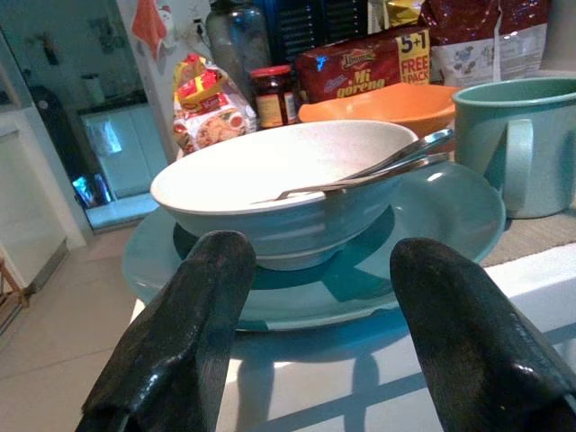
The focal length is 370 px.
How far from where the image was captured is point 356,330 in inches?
6.94

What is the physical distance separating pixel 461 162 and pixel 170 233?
210mm

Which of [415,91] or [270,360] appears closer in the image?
[270,360]

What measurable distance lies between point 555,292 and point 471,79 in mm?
402

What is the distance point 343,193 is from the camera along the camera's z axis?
0.491ft

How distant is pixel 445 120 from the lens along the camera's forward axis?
31.3 cm

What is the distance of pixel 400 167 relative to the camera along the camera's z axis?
0.11m

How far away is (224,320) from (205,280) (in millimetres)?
10

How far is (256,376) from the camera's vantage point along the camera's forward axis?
16.7cm

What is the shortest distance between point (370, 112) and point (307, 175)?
0.23m

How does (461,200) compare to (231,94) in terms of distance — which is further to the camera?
(231,94)

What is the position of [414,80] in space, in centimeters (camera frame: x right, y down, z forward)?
(17.4, -18.7, 50.8)

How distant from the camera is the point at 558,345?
21.7 centimetres

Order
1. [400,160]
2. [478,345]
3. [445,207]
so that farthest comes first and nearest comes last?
[445,207]
[400,160]
[478,345]

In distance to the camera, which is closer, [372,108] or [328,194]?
[328,194]

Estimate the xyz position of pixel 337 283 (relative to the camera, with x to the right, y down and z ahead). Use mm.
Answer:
(26, 38, 202)

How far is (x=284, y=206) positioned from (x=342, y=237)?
0.05 metres

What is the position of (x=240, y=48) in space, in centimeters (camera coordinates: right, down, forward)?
(-7.5, -25.2, 55.1)

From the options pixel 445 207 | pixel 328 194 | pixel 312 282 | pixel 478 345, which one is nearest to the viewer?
pixel 478 345

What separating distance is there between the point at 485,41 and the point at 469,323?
1.777ft

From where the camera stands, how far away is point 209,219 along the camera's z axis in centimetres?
16.0

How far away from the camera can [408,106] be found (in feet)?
1.49

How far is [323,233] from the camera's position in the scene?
17.1 cm
